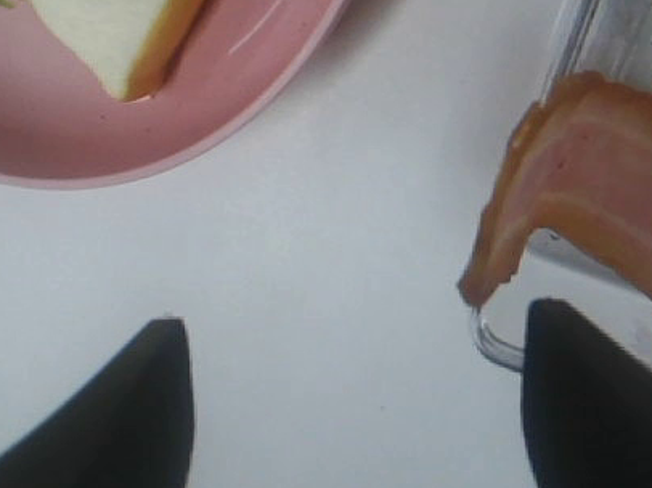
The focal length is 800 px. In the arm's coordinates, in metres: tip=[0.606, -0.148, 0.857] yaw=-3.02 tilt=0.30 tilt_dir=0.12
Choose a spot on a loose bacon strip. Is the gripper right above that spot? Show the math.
Loose bacon strip: pixel (631, 212)
Going straight down, the gripper lands at: (454, 135)
Gap right in the picture ≈ 0.045 m
Gap up in the picture ≈ -0.008 m
Picture right, in the arm's axes = (cos(yaw), sin(yaw)) = (cos(-3.02), sin(-3.02)) = (-0.993, -0.121)
Picture up, in the arm's axes = (-sin(yaw), cos(yaw)) = (0.121, -0.993)
Move = gap right × picture right + gap up × picture up = 0.045 × (-0.993, -0.121) + (-0.008) × (0.121, -0.993) = (-0.046, 0.002) m
Goal = tip + move = (0.606, -0.148) + (-0.046, 0.002) = (0.560, -0.146) m
Distance to move = √((-0.046)² + 0.002²) = 0.046 m
Lined up (within 0.02 m)? 0.046 ≥ 0.02, so no
